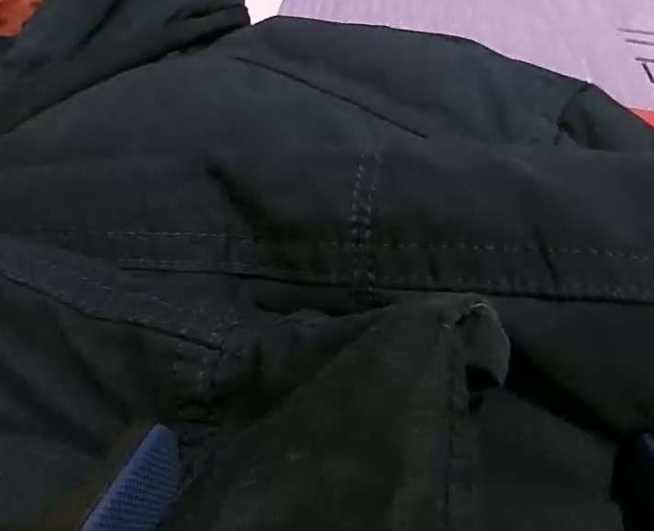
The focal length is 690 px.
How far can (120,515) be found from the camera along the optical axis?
7.9 centimetres

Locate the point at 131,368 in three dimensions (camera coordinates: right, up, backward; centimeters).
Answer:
(-3.6, -1.8, -11.1)

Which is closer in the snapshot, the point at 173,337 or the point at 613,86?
the point at 173,337

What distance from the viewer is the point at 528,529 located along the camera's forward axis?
0.09 metres

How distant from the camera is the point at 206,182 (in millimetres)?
123

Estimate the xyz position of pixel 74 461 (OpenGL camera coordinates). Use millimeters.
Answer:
(-48, -36, -108)

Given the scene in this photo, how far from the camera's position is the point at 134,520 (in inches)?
3.24

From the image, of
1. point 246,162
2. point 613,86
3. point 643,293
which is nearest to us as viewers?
point 643,293

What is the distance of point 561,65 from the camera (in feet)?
0.88

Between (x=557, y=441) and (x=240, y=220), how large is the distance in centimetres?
6.9

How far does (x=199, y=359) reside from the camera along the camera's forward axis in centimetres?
11.0

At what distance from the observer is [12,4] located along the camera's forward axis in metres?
0.28

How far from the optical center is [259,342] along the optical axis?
0.11 metres

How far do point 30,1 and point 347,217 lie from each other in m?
0.27

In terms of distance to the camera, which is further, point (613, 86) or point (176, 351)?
point (613, 86)

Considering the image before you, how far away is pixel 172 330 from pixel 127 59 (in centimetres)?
13.3

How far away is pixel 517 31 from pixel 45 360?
0.27 m

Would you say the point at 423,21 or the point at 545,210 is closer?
the point at 545,210

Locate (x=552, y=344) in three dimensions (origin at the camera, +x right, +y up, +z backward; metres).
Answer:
(0.036, -0.013, -0.099)

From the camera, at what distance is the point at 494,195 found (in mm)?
108

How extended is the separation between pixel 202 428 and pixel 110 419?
0.02 metres

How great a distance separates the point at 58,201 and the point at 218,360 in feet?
0.17

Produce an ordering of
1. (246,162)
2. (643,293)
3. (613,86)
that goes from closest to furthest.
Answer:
(643,293) < (246,162) < (613,86)
